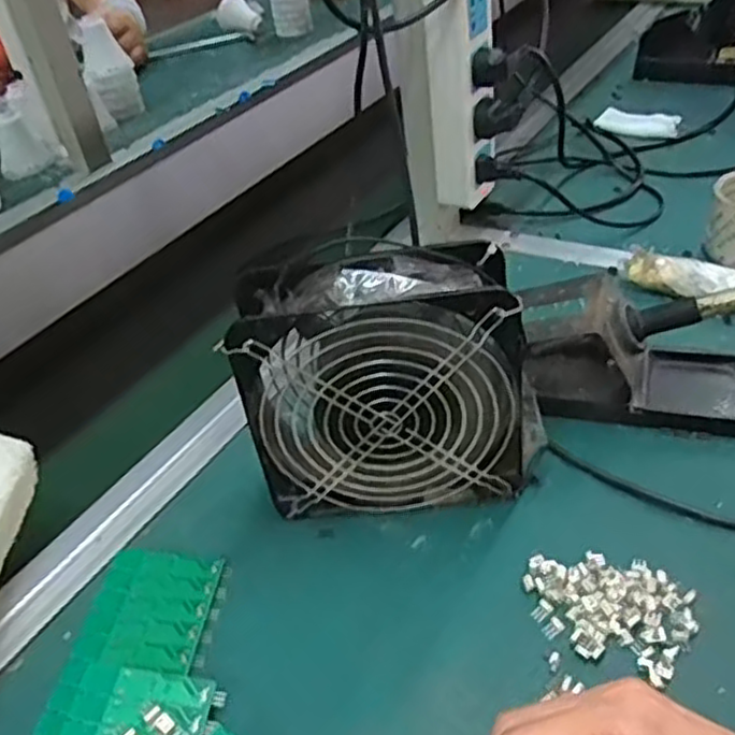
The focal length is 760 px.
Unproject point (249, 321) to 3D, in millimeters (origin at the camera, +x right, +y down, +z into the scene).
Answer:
(-58, -23, 378)

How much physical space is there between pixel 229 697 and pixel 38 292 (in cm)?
42.6

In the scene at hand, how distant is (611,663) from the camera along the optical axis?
364 millimetres

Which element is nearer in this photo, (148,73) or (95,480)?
(95,480)

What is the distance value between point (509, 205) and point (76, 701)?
54.9 centimetres

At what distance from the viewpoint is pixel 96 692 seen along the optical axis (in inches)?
14.60

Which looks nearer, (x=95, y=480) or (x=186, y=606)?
(x=186, y=606)

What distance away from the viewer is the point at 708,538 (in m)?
0.413

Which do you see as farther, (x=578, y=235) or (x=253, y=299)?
(x=578, y=235)

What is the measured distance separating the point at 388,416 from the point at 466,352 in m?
0.057

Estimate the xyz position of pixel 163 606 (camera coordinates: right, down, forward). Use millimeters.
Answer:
(-112, 131, 419)

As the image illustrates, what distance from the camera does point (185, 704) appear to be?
0.364 metres

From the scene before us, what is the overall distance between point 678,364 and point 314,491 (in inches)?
10.50

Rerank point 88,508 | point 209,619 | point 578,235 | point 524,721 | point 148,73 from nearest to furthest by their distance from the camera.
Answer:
point 524,721, point 209,619, point 88,508, point 578,235, point 148,73

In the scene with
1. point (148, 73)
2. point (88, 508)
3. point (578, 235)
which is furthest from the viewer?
point (148, 73)

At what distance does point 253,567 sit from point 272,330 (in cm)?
14.8

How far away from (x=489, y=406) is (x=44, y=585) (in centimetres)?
28.5

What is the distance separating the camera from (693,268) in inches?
22.60

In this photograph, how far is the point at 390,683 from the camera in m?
0.376

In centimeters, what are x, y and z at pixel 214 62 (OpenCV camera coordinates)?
(-25.8, -51.4, 128.6)

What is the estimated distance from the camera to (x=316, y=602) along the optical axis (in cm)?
41.8

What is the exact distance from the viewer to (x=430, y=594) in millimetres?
412

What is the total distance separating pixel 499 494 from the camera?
45.2 cm
